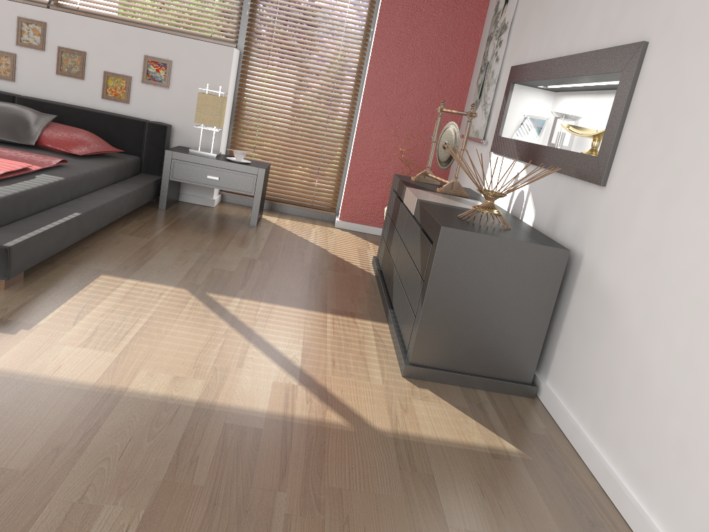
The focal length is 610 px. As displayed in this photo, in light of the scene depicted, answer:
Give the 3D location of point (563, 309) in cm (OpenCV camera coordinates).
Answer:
(82, 17, 241)

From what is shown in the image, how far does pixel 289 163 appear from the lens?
197 inches

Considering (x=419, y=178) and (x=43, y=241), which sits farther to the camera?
(x=419, y=178)

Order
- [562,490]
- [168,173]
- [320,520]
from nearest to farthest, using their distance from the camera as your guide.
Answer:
1. [320,520]
2. [562,490]
3. [168,173]

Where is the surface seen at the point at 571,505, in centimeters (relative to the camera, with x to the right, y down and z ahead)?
(62, 68, 175)

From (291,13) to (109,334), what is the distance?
336 centimetres

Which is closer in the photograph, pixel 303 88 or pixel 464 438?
pixel 464 438

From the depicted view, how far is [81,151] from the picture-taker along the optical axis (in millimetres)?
3905

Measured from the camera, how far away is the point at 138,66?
452cm

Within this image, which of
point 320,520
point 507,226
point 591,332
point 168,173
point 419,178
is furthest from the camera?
point 168,173

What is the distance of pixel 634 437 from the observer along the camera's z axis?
70.5 inches

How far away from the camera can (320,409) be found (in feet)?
6.59

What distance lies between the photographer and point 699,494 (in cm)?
149

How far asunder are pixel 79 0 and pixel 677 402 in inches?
190

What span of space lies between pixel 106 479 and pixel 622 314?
158cm

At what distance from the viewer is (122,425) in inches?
66.8

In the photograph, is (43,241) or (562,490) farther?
(43,241)

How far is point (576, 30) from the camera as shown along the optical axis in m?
2.80

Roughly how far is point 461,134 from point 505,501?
3.36m

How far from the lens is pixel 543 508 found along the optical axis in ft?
5.62

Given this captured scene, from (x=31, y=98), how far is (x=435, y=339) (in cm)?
363

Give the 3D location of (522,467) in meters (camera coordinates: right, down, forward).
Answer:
(0.52, 0.62, 1.90)

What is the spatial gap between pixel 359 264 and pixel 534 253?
1.79 meters
